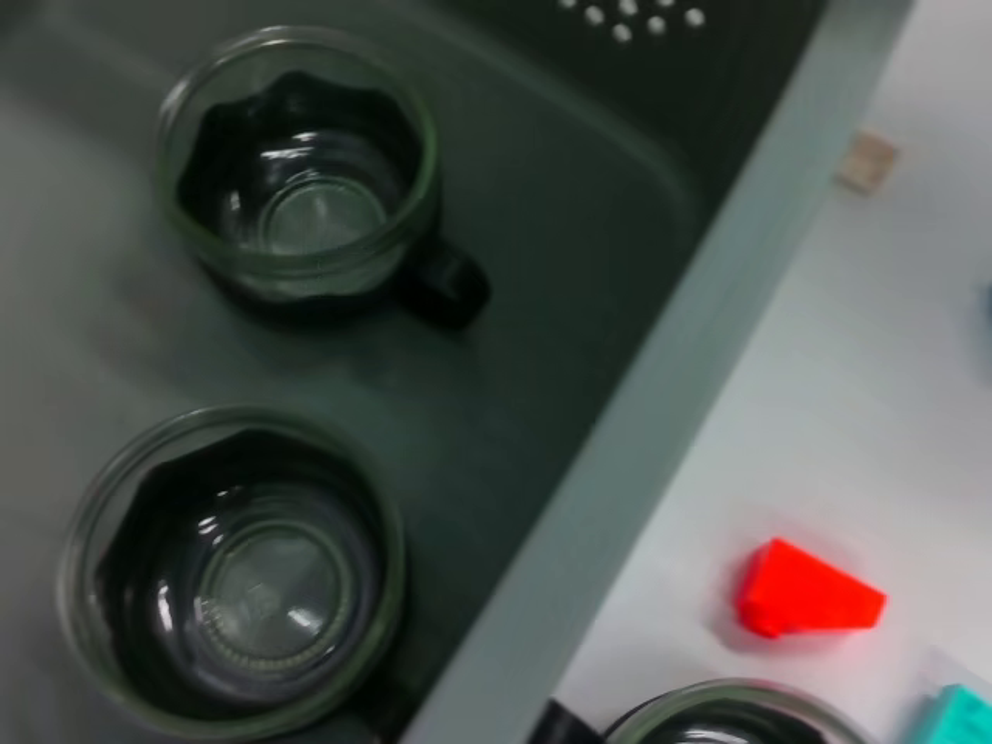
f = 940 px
How wide must the gripper open to fit around the black handle located at <442, 285>?
(a) 42 mm
(b) 25 mm
-> b
Give the depth of the black handle located at <442, 285> relative to the camera.
(a) 170 mm
(b) 265 mm
(c) 109 mm
-> b
What's the depth to the small red block?
(a) 247 mm
(b) 366 mm
-> a
